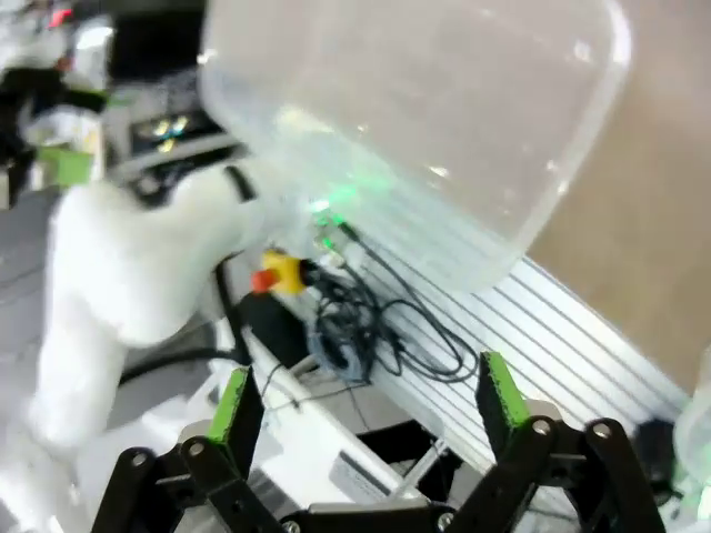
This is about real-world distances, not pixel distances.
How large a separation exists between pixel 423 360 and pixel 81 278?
51.2 centimetres

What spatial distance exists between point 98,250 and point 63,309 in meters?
0.09

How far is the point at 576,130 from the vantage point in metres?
0.25

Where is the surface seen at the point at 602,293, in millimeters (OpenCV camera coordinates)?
(196, 15, 280)

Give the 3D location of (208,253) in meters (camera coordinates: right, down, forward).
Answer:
(-0.165, -0.024, 0.431)

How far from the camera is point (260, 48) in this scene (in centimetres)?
42.0

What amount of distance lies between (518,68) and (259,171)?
0.34 meters

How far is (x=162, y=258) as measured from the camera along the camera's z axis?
1.274 ft

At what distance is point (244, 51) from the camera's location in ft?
1.45

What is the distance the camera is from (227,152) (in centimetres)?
191.0

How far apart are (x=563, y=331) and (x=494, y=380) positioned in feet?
1.32

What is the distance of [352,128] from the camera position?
383 mm

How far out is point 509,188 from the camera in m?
0.30

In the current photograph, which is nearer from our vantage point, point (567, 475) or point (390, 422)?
point (567, 475)

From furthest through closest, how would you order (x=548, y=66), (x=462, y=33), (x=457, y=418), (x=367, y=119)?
1. (x=457, y=418)
2. (x=367, y=119)
3. (x=462, y=33)
4. (x=548, y=66)

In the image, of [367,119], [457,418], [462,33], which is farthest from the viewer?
[457,418]

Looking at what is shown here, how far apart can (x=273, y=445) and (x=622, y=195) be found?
955 millimetres

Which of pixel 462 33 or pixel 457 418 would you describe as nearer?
pixel 462 33

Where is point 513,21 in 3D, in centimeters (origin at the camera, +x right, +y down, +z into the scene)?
(11.6, -18.7, 24.0)

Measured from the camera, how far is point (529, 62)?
0.25 meters

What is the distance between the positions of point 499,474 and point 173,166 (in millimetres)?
2185

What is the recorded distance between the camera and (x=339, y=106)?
0.38 meters
